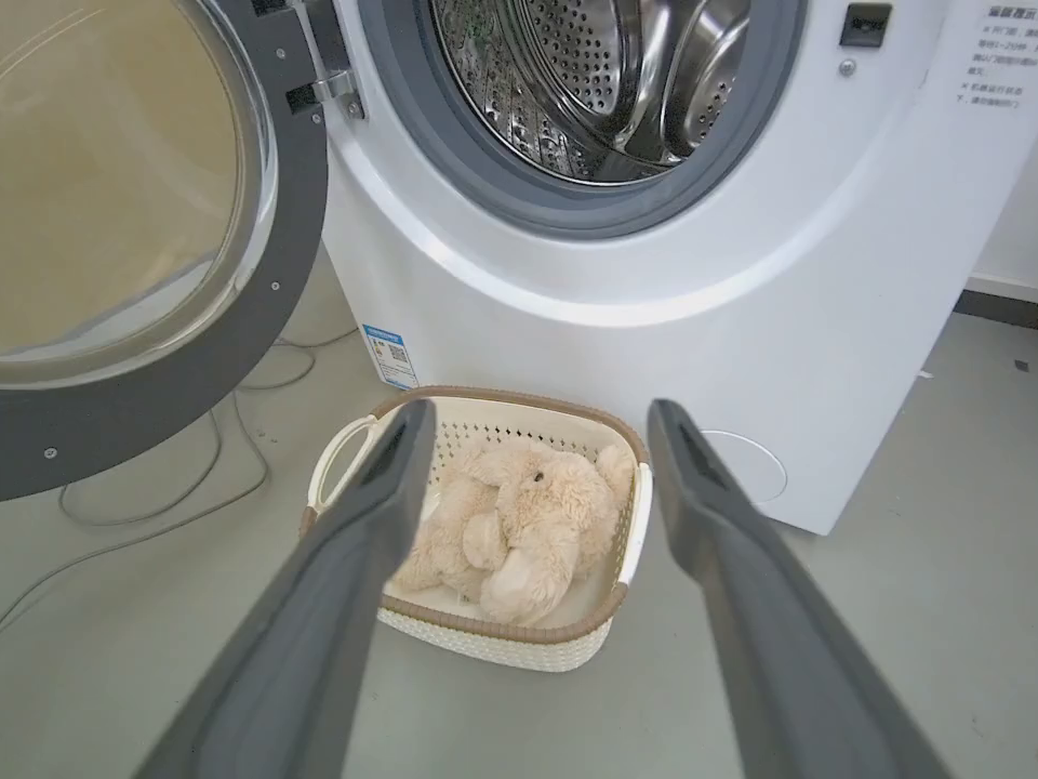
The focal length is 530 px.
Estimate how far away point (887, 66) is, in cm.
29.3
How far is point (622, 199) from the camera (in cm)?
43.4
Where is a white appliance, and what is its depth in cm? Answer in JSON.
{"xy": [746, 299], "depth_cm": 41.3}
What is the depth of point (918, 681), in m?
0.469
